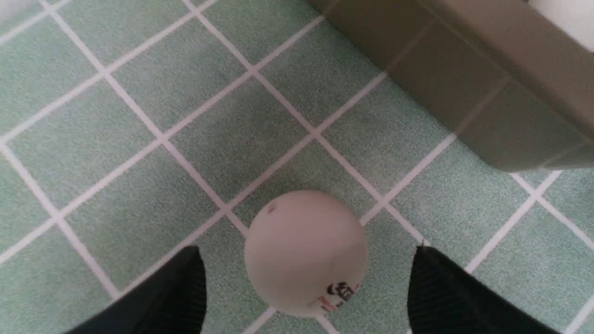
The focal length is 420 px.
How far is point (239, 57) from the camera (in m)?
0.194
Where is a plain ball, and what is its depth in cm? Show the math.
Pixel: (306, 242)
Opposite edges: (244, 253), (367, 253)
Span in pixels = 367 − 244 = 123 px
Real span ≈ 4.0 cm
Depth = focal length × real span ÷ span in pixels = 420 × 4.0 ÷ 123 = 13.7 cm
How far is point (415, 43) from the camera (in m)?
0.144
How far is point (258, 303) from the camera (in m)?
0.157
